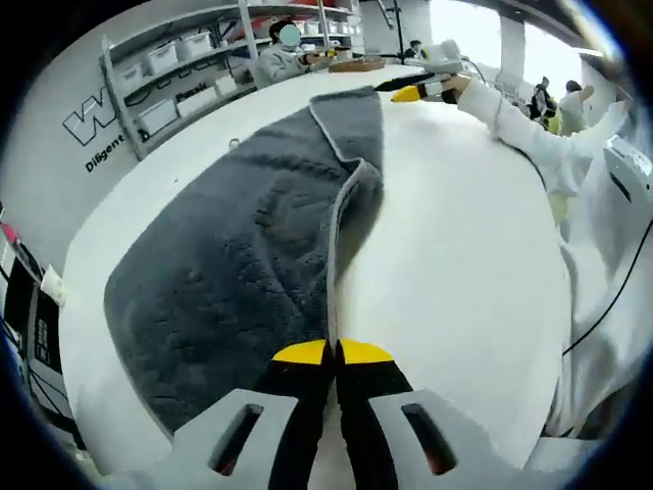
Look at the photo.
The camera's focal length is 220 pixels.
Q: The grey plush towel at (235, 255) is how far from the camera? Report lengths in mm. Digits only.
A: 183
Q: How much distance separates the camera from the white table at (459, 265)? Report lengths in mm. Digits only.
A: 153
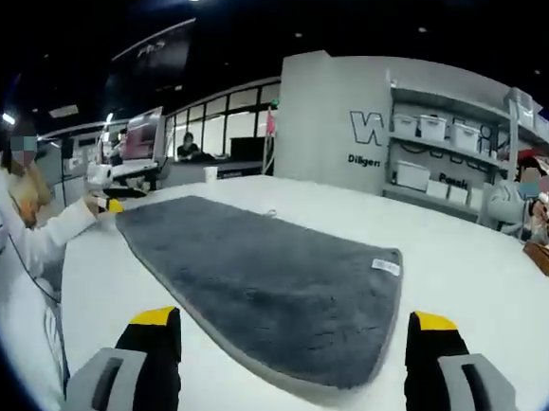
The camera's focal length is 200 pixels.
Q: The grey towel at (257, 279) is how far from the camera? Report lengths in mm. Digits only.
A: 262
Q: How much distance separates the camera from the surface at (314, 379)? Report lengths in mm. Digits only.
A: 119
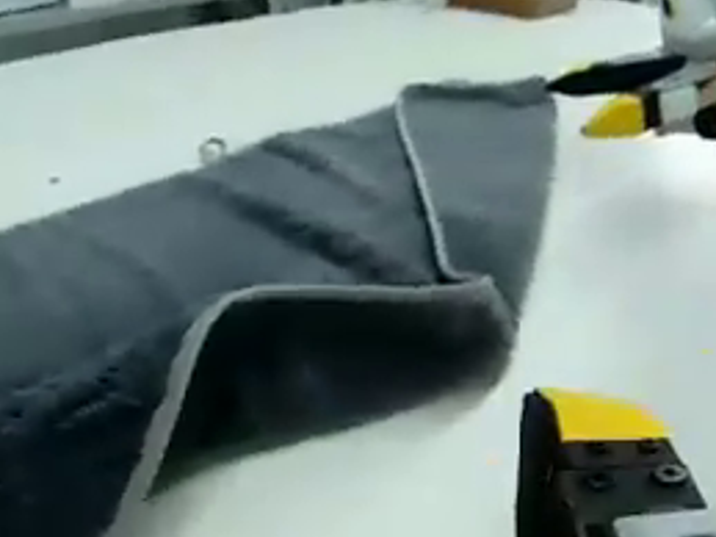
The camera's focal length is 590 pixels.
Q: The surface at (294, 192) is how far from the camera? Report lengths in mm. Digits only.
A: 420
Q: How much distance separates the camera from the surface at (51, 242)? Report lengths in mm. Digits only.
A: 340
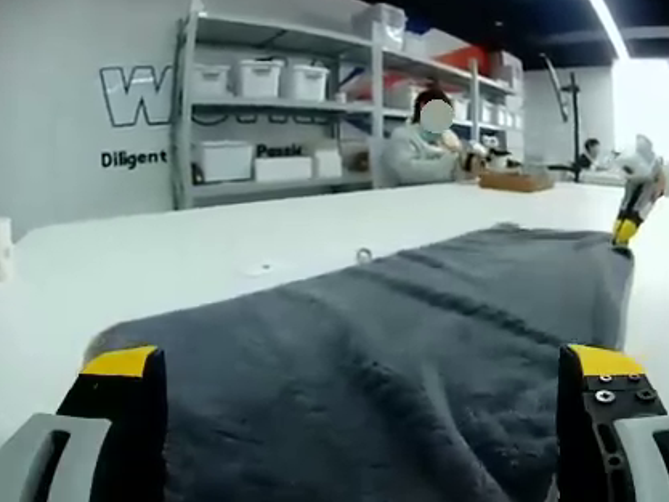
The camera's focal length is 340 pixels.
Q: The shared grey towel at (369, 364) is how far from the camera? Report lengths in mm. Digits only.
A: 235
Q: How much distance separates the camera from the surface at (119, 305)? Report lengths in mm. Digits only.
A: 323
